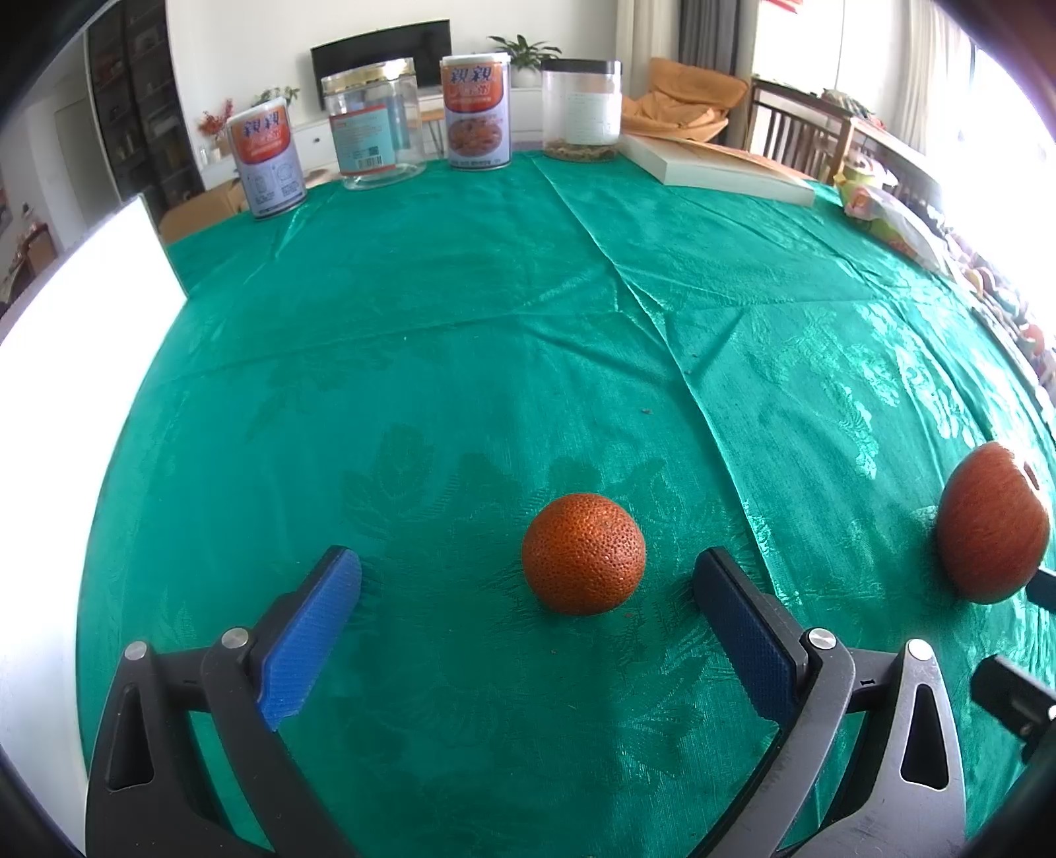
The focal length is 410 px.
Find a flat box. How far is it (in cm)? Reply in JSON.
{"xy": [720, 169], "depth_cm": 29.5}
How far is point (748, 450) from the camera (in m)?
0.135
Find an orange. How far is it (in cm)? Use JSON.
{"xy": [583, 553], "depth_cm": 8.8}
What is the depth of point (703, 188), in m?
0.310
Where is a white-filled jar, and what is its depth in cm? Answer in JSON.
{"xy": [583, 106], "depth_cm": 29.8}
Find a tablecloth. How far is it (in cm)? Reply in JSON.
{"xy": [462, 344], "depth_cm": 16.9}
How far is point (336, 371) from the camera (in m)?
0.162
